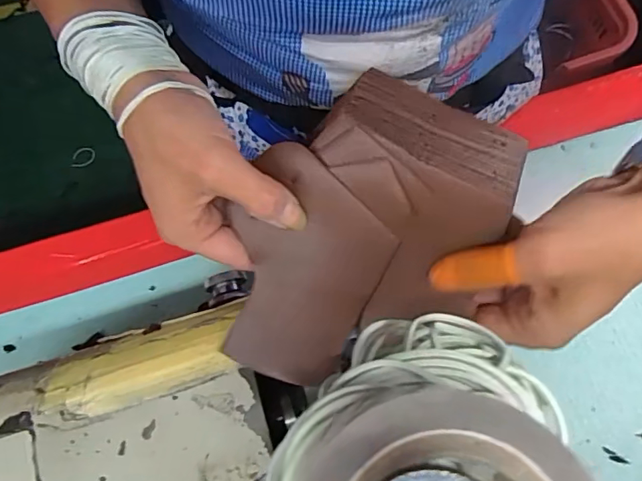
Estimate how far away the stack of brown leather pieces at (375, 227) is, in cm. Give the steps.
Opposite edges: (223, 353), (526, 144)
Physical size ≈ 20.9 cm
Size in the image = sqrt((526 - 223)^2 + (353 - 144)^2) = 368 px
Focal length ≈ 510 px
Distance from the camera = focal length * physical size / size in the image = 510 * 20.9 / 368 = 29.0 cm
